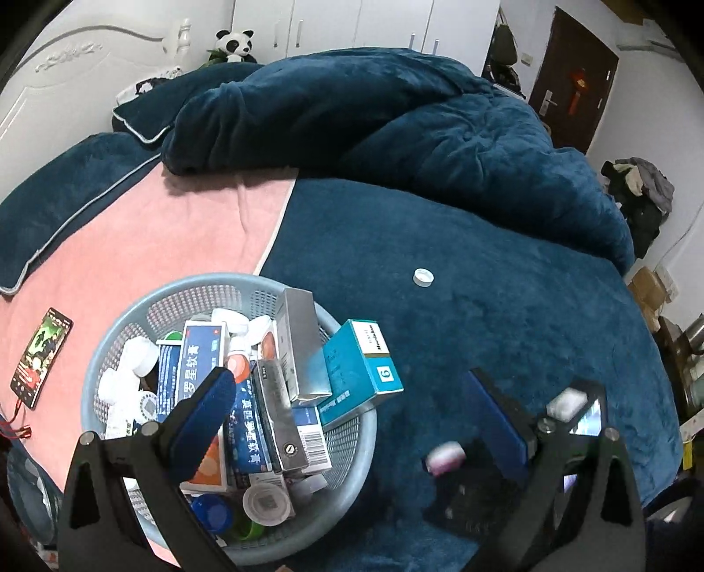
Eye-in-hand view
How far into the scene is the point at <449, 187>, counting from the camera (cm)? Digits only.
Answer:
55.3
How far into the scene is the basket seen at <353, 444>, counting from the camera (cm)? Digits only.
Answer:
17.7
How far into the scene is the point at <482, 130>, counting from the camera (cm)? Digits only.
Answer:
56.3
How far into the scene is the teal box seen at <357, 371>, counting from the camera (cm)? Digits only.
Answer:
16.3
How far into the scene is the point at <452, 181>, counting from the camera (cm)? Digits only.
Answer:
54.4
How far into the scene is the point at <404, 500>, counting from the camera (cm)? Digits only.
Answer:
19.1
